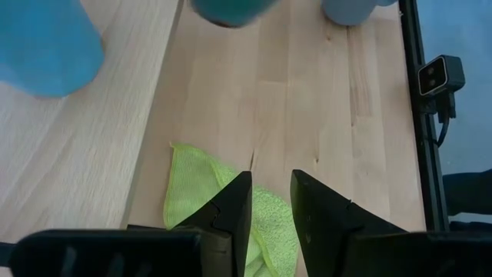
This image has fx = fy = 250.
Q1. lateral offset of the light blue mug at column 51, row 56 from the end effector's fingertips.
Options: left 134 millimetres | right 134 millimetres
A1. left 134 millimetres

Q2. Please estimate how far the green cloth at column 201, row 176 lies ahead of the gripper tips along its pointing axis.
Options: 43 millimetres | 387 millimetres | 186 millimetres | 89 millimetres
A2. 186 millimetres

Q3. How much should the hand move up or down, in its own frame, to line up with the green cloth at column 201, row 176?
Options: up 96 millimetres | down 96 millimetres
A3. down 96 millimetres

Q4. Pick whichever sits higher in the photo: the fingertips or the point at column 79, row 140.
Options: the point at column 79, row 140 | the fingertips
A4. the point at column 79, row 140

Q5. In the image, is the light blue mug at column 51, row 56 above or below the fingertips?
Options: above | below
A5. above

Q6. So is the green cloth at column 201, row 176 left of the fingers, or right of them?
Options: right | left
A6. left

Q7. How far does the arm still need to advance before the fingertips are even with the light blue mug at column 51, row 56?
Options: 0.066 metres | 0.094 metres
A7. 0.066 metres

